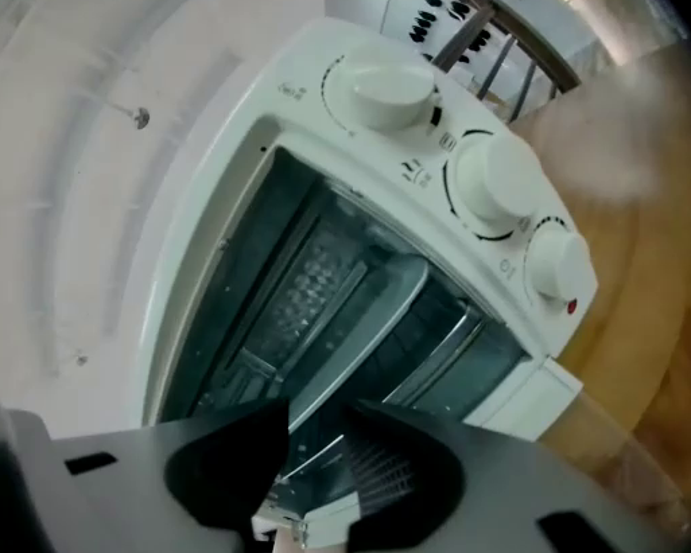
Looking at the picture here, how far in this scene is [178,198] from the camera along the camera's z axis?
117.70 inches

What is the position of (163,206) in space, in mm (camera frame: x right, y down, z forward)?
(-3173, -1370, 2735)

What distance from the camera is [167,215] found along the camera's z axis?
2.95 m

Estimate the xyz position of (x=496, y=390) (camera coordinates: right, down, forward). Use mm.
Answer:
(127, 89, 135)

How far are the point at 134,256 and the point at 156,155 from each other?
71.99 inches

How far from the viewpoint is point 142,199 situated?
2.24 m

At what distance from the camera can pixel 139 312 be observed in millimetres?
3119

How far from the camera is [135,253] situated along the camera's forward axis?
252.0cm

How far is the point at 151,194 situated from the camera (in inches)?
93.39

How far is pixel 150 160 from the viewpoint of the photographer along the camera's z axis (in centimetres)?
202.6

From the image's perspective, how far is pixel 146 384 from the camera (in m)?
0.09

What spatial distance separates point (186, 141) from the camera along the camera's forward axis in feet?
8.09

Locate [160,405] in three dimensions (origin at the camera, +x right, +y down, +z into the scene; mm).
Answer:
(-154, 107, 108)
